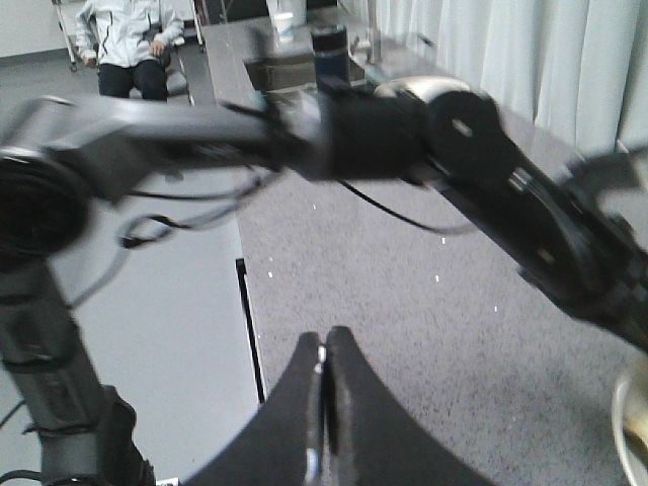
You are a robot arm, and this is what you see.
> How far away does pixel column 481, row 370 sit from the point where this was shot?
around 521 mm
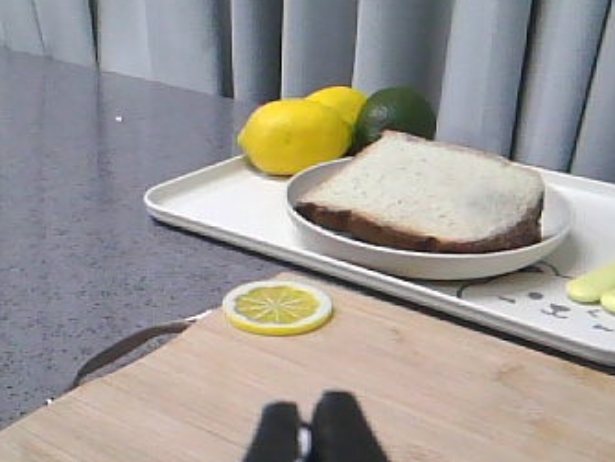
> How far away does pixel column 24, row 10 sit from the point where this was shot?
around 1179 mm
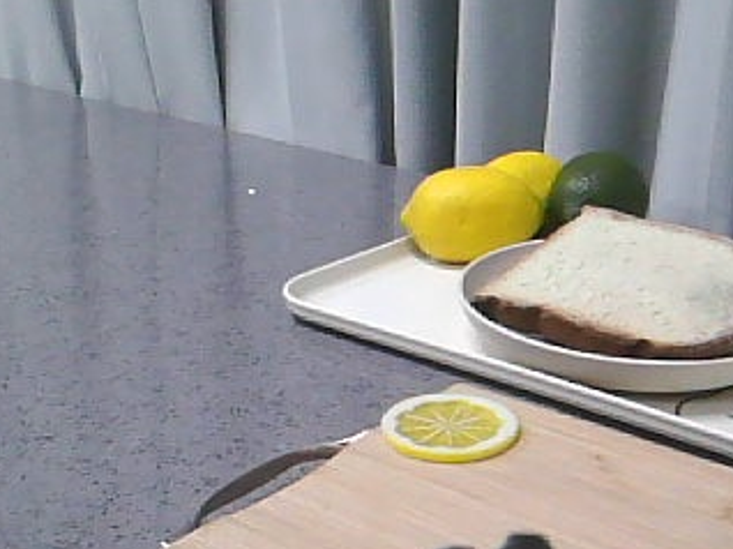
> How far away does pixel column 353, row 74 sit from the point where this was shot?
around 1032 mm
